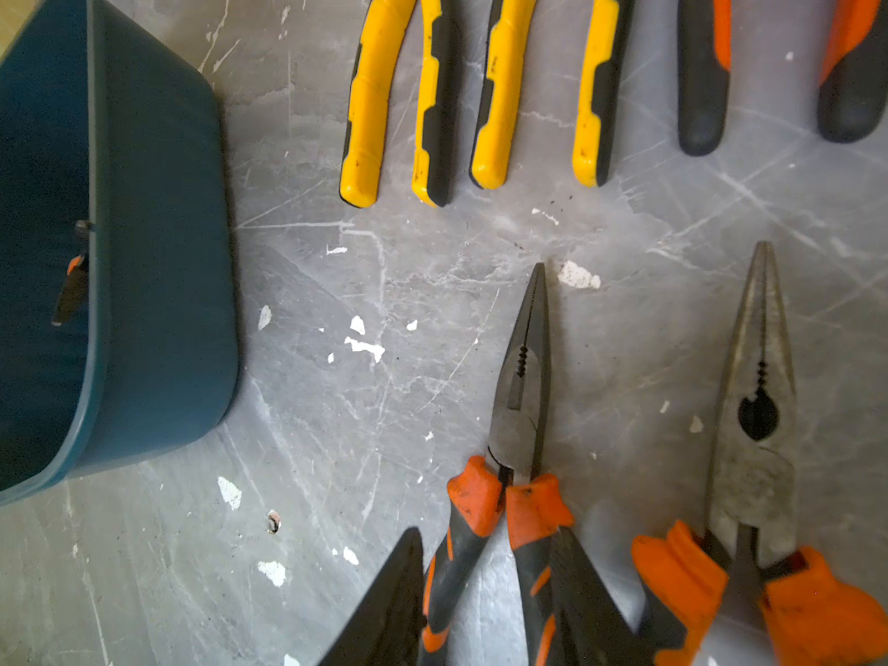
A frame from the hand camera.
To push the dark teal plastic tub seen at column 96, row 130 off the nearer of the photo's left and right edges, which side of it do I poke, left or right? -> right
Pulling the dark teal plastic tub seen at column 96, row 130 toward the side edge of the photo it's closest to: right or left? -> left
